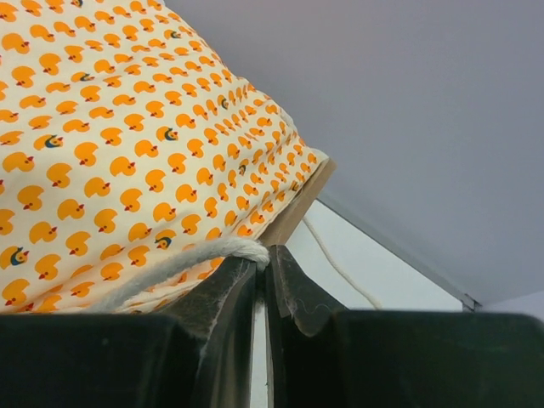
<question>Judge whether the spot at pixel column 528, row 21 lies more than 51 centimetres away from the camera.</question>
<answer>Nope</answer>
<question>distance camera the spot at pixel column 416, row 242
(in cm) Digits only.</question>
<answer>68.4</answer>
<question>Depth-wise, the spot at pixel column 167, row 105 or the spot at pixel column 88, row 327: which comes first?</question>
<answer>spot at pixel column 88, row 327</answer>
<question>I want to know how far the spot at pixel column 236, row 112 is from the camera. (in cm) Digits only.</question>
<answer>36.6</answer>
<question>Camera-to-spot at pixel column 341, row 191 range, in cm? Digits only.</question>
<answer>64.5</answer>
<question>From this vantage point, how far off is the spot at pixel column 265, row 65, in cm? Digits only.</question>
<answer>51.9</answer>
